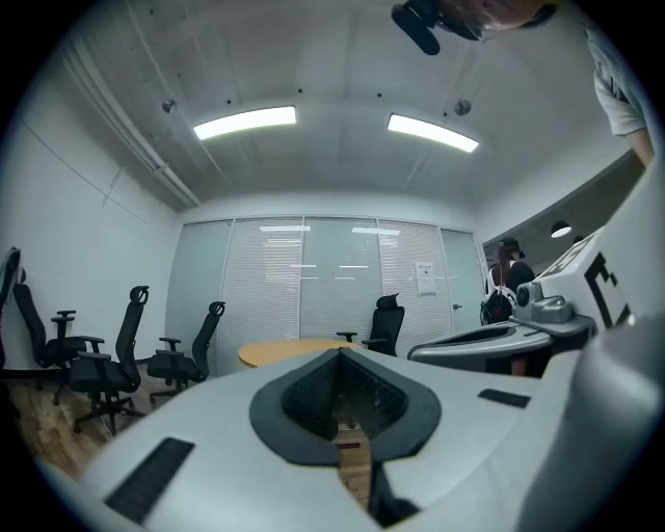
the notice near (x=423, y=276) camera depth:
2.05 m
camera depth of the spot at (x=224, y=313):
1.78 m
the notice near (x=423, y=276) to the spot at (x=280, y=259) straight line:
2.00 m
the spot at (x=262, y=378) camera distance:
0.07 m
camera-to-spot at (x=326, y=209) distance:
2.25 m
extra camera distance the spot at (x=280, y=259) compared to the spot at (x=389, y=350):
0.73 m
